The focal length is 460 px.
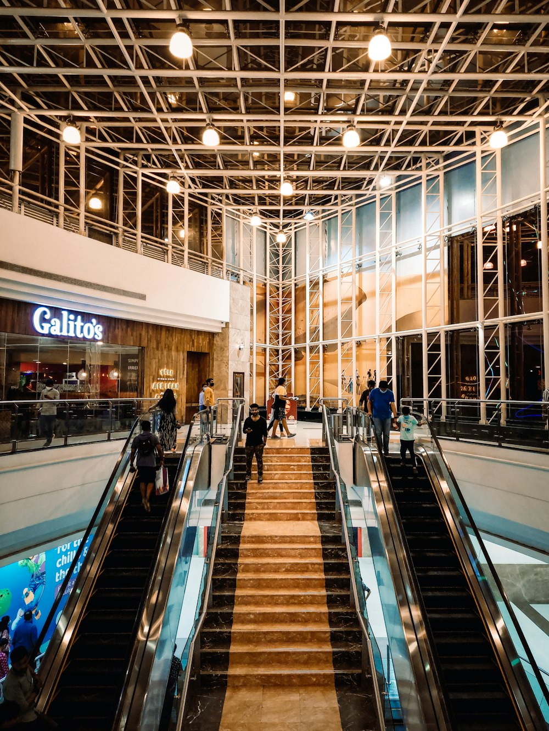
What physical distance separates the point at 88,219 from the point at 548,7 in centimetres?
1316

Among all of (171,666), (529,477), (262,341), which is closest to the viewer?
(171,666)

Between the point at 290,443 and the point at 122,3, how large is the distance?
1093cm

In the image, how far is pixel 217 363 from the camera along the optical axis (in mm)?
19266

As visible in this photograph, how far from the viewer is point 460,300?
15945 mm

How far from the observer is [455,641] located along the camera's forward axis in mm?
5797

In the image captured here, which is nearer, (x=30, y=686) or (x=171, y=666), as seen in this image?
(x=30, y=686)

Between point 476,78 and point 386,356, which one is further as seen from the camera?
point 386,356

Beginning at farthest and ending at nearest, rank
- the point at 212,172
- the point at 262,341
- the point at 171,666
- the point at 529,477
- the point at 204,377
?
the point at 262,341, the point at 204,377, the point at 212,172, the point at 529,477, the point at 171,666

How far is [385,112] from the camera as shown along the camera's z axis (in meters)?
14.5

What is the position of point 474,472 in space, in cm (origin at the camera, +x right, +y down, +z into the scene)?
(426, 229, 984)

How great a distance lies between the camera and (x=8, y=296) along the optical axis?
11.6 metres

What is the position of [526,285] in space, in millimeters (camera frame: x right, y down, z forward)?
(7484, -2378, 13695)

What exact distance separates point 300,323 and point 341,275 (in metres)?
3.63

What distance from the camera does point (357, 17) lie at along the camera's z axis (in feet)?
31.1

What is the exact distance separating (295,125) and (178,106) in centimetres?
393

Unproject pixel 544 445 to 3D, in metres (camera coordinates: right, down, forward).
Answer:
(4.93, 1.45, 8.43)

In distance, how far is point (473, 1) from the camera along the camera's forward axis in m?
10.2

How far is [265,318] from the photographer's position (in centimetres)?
2409

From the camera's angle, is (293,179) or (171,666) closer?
(171,666)

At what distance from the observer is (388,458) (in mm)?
9508

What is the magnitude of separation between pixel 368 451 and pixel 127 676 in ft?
18.9

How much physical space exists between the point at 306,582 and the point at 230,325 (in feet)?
43.2
